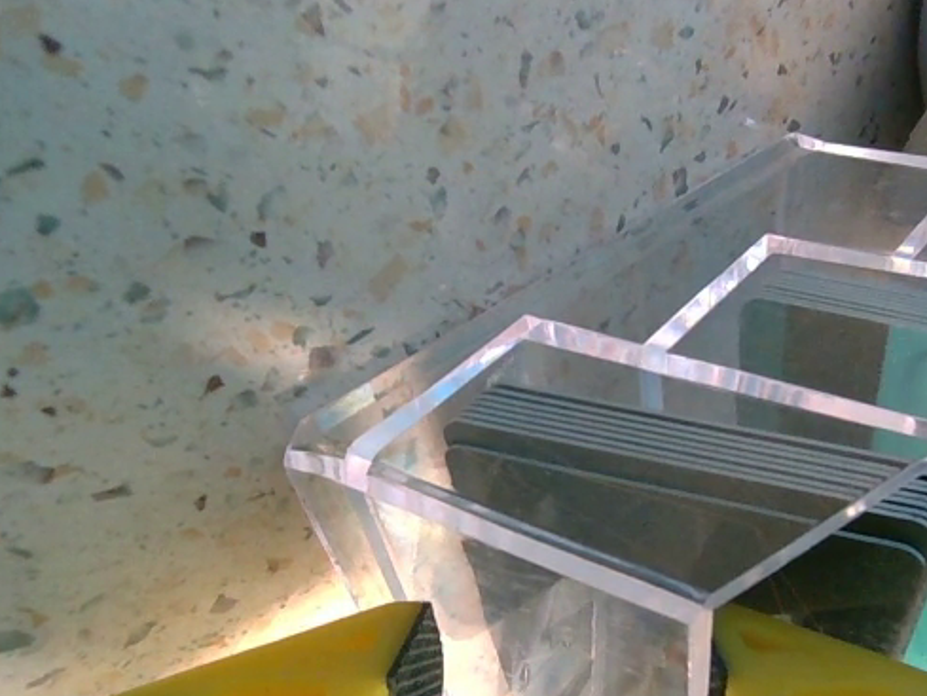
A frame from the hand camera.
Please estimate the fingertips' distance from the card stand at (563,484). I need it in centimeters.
2.5
